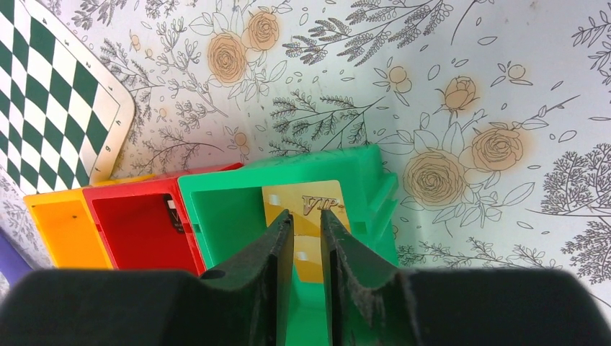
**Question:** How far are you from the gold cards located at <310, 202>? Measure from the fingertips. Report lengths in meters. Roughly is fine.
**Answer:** Something like 0.08 m.

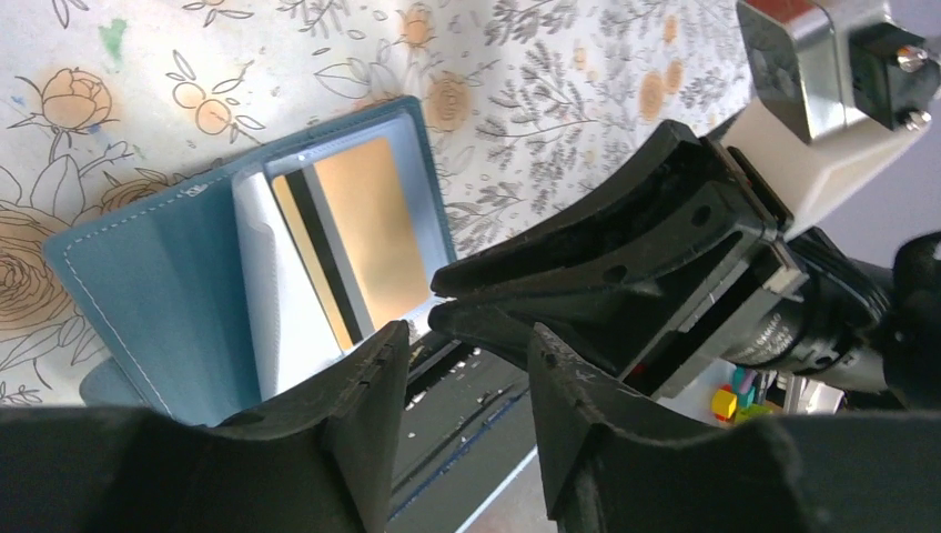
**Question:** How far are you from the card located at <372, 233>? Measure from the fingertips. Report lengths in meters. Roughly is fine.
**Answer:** Something like 0.09 m.

